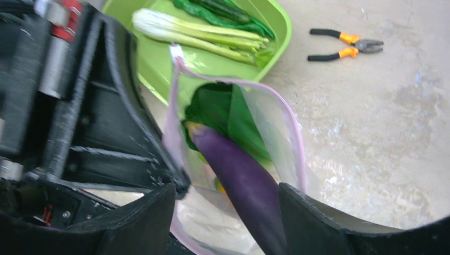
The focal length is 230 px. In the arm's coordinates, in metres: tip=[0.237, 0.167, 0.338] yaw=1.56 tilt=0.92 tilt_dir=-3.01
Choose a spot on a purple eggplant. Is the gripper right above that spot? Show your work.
Purple eggplant: at (249, 183)
Spot straight below the gripper: (234, 183)
Offset right in the image ≈ 0.012 m
Offset up in the image ≈ 0.000 m
Image right, in the arm's axes = (cos(yaw), sin(yaw)) = (cos(1.56), sin(1.56)) = (0.011, 1.000)
Image up, in the arm's axes = (-sin(yaw), cos(yaw)) = (-1.000, 0.011)
Move = offset right × image right + offset up × image up = 0.012 × (0.011, 1.000) + 0.000 × (-1.000, 0.011) = (0.000, 0.012) m
Goal = tip + move = (0.237, 0.167) + (0.000, 0.012) = (0.237, 0.179) m
Length of the move = √(0.000² + 0.012²) = 0.012 m
Lined up (within 0.02 m)? 0.012 < 0.02, so yes
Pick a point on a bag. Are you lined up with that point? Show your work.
Bag: at (258, 135)
Spot straight below the gripper: (234, 183)
Offset right in the image ≈ 0.020 m
Offset up in the image ≈ 0.042 m
Image right, in the arm's axes = (cos(yaw), sin(yaw)) = (cos(1.56), sin(1.56)) = (0.011, 1.000)
Image up, in the arm's axes = (-sin(yaw), cos(yaw)) = (-1.000, 0.011)
Move = offset right × image right + offset up × image up = 0.020 × (0.011, 1.000) + 0.042 × (-1.000, 0.011) = (-0.042, 0.020) m
Goal = tip + move = (0.237, 0.167) + (-0.042, 0.020) = (0.195, 0.187) m
Length of the move = √((-0.042)² + 0.020²) = 0.047 m
Lined up (within 0.02 m)? 0.047 ≥ 0.02, so no
